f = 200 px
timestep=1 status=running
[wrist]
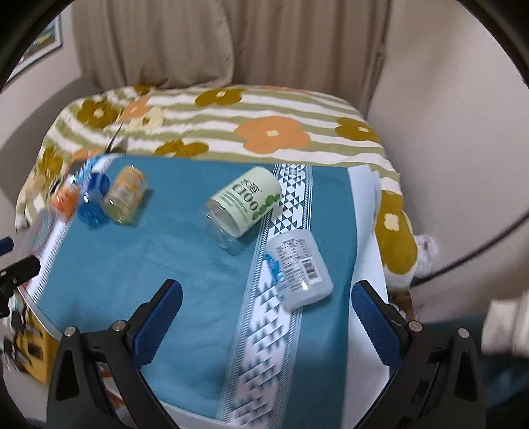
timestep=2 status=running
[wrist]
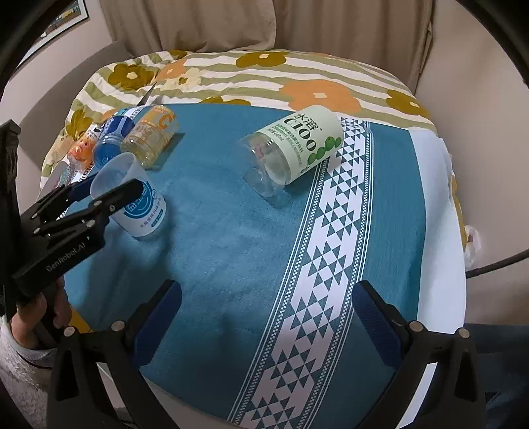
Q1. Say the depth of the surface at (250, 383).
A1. 13.5 centimetres

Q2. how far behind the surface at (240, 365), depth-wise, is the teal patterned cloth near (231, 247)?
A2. 4.8 centimetres

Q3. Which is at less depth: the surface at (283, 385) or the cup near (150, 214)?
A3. the surface at (283, 385)

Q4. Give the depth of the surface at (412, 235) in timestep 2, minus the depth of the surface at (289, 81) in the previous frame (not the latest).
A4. -92.1 centimetres

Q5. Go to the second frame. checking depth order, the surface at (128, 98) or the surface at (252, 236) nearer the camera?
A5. the surface at (252, 236)

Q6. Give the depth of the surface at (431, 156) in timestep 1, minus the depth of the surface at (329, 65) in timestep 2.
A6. -14.9 centimetres

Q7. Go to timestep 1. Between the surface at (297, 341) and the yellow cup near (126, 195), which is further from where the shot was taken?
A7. the yellow cup near (126, 195)

